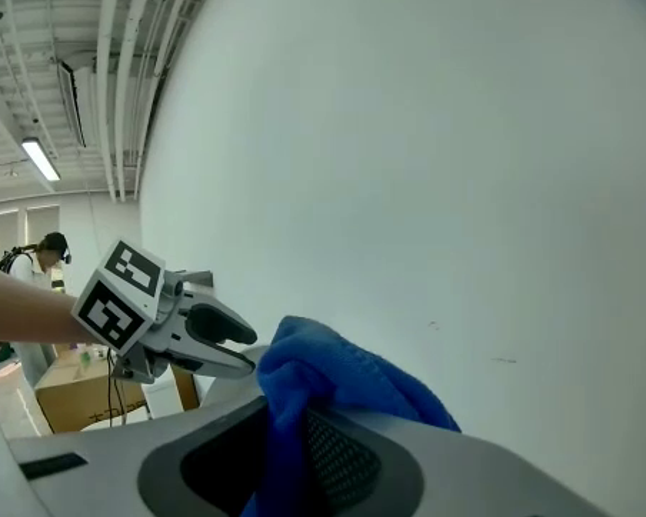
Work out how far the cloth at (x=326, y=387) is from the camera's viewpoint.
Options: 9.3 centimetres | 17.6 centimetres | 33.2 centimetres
9.3 centimetres
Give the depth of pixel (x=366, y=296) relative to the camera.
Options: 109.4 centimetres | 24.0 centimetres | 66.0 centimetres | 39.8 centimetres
24.0 centimetres
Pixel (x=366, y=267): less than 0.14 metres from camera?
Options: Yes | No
No
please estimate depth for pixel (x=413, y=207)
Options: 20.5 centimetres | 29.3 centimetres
20.5 centimetres
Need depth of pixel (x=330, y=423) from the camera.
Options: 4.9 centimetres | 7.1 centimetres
7.1 centimetres
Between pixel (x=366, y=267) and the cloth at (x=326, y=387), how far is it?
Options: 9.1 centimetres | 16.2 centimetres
16.2 centimetres
